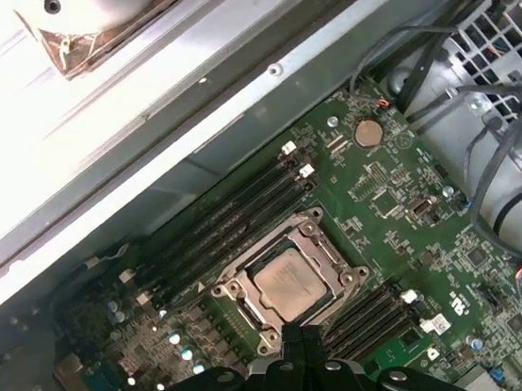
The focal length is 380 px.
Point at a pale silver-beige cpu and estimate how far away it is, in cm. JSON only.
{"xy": [286, 284], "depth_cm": 27.0}
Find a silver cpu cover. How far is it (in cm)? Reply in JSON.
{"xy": [327, 252], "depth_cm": 27.2}
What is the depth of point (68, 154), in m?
0.308
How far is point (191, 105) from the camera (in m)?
0.131
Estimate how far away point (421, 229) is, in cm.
27.8
